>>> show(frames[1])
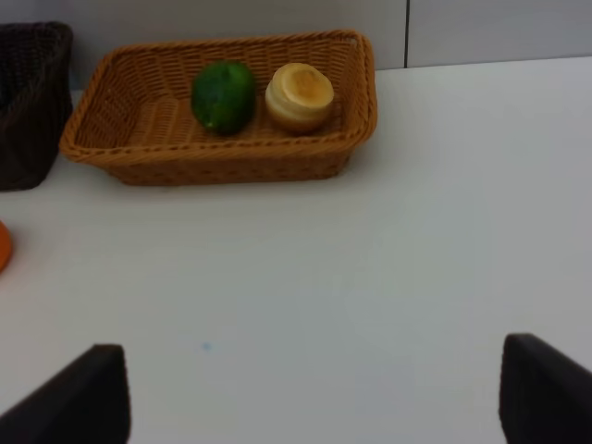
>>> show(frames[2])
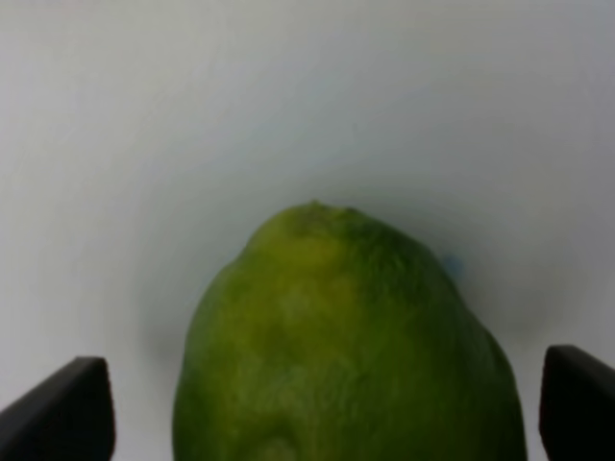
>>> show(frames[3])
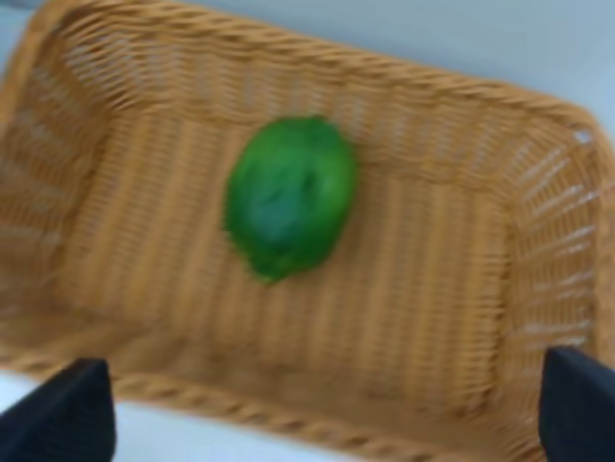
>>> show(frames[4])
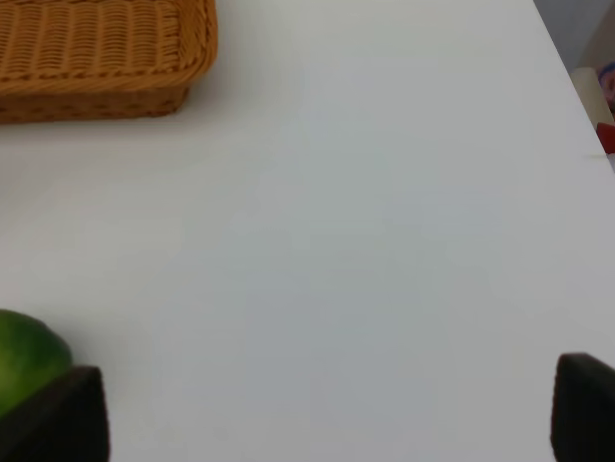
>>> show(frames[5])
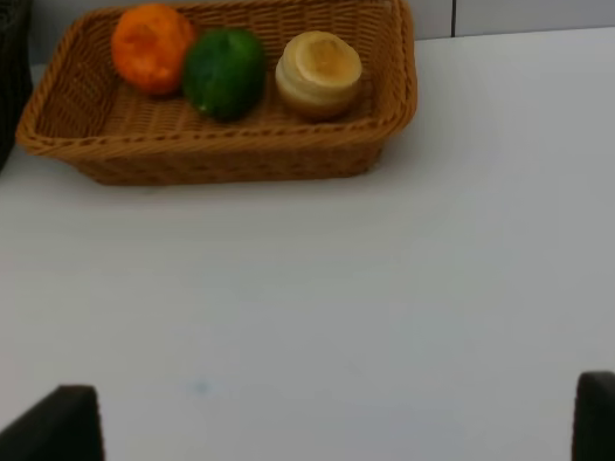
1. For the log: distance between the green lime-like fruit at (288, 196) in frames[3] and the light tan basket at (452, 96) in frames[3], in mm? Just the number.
106
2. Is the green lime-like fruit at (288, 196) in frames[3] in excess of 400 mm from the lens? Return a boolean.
false
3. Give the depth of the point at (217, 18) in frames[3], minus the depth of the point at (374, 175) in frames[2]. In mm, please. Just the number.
170
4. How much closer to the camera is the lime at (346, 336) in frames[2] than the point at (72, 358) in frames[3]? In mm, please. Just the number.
152
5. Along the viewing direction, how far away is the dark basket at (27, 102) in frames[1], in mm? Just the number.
527
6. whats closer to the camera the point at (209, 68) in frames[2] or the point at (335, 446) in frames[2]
point at (335, 446) in frames[2]
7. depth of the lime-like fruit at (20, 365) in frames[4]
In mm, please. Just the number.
314
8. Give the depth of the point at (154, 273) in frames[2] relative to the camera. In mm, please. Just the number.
134
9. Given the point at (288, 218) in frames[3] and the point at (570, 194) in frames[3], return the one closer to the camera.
point at (288, 218) in frames[3]
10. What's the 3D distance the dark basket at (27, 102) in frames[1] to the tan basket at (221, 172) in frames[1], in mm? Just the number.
191
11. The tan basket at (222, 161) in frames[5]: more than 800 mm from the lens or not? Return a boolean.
false
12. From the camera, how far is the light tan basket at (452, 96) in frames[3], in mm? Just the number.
298
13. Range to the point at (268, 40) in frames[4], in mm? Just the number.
553
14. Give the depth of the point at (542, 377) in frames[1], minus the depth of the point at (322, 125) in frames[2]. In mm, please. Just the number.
-22
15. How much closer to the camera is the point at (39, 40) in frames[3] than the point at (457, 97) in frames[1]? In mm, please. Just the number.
338
